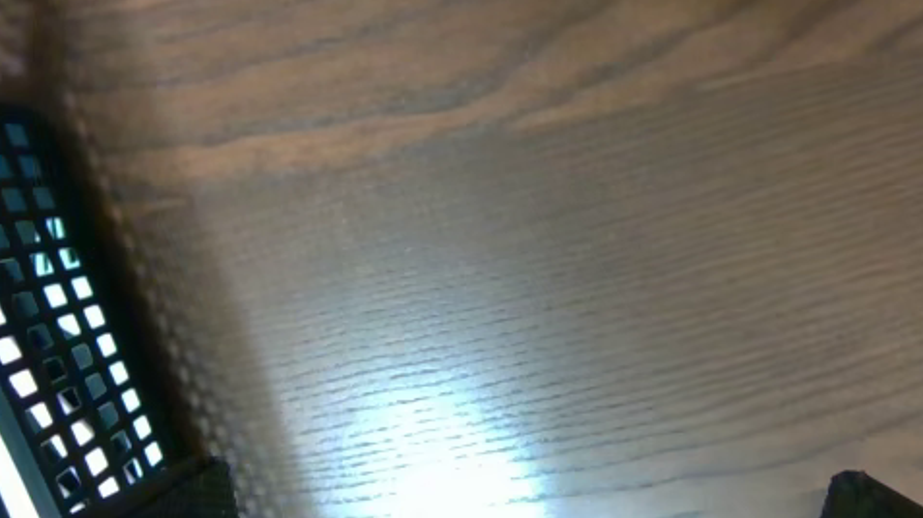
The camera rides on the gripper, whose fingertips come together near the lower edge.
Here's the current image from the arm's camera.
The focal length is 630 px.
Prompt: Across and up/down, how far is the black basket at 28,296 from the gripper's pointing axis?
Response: Left: 0.172 m, then down: 0.022 m

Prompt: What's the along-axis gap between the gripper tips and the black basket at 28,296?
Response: 0.121 m

